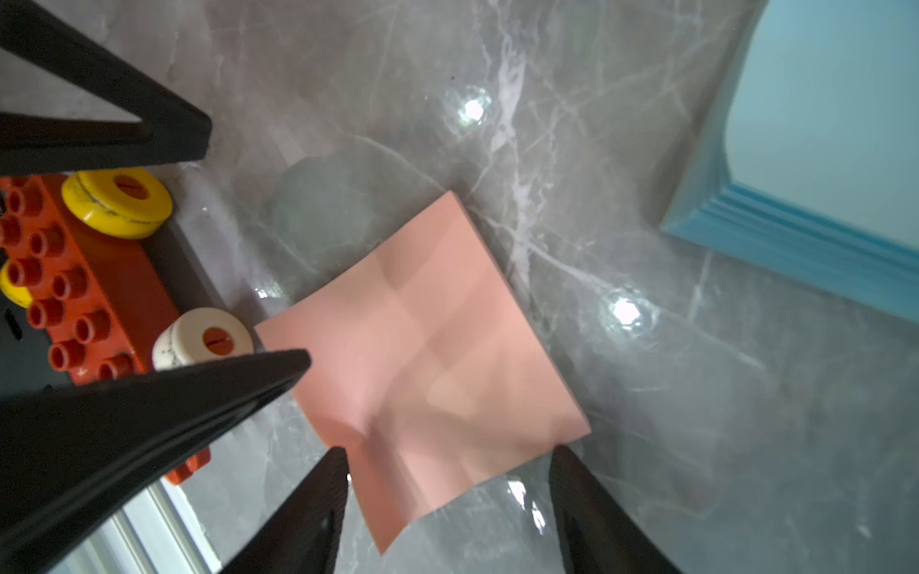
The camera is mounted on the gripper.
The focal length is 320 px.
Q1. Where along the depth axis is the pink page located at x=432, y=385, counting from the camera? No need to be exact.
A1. I'd estimate 4 in.

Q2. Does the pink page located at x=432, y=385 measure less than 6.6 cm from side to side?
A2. no

